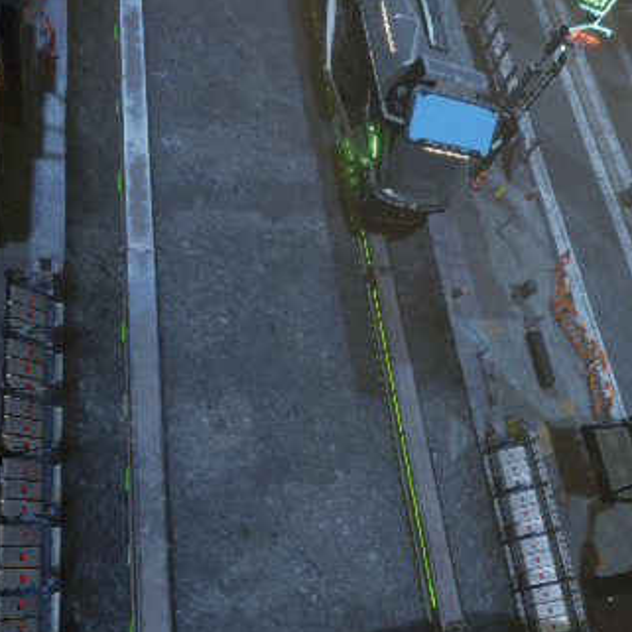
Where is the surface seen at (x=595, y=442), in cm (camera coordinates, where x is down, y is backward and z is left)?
(335, -1552, -743)

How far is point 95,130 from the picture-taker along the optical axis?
18500 millimetres

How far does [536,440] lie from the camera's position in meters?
15.8

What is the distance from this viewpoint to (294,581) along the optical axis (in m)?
14.6

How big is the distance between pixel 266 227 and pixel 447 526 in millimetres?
9986

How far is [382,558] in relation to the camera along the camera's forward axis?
50.9 ft

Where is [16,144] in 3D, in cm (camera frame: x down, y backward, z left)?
(-392, -1655, 675)

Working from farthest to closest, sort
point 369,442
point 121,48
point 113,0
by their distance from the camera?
point 113,0, point 121,48, point 369,442

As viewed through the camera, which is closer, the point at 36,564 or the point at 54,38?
the point at 36,564

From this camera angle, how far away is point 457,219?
20566 millimetres

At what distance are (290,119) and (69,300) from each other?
9.88 metres

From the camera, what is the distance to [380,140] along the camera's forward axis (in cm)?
1691

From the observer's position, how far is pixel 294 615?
14261 mm

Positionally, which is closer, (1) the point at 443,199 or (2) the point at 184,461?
(2) the point at 184,461

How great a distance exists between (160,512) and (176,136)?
10994 millimetres

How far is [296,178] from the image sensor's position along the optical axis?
20.5 m

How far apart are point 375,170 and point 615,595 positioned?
12.8 m

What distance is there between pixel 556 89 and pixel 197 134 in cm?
1581

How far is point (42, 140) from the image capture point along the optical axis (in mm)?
16830

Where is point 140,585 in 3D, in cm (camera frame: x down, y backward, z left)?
(541, -1305, 338)

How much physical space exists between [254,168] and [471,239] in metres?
7.12

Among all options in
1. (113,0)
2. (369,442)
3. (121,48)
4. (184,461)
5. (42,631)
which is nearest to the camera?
(42,631)

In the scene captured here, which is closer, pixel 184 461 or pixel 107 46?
pixel 184 461
